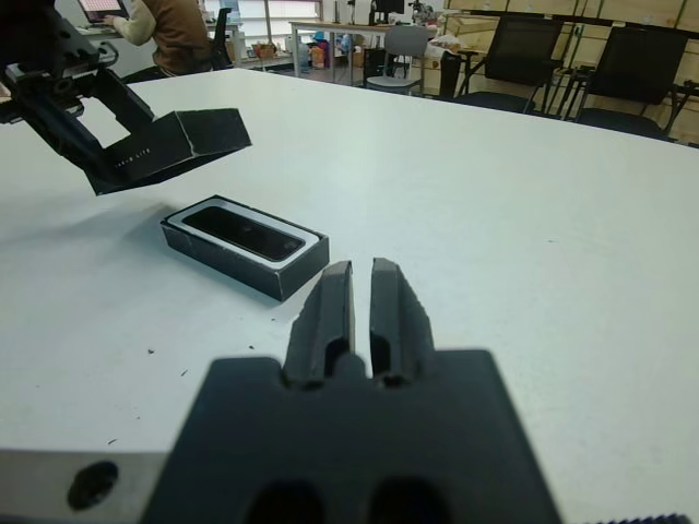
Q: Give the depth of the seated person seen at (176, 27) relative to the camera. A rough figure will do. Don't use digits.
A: One hundred sixty-five centimetres.
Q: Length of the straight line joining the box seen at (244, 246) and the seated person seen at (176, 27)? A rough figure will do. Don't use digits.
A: Two hundred fifteen centimetres.
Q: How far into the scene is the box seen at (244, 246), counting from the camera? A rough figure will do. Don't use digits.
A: Nineteen centimetres.
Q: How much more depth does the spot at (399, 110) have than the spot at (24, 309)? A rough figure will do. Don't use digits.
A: Thirty-seven centimetres.
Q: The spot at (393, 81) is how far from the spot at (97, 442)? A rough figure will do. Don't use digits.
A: Two hundred forty-eight centimetres.
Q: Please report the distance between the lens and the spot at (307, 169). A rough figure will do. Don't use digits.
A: Thirty-two centimetres.
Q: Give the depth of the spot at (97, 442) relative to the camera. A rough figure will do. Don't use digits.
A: Twelve centimetres.
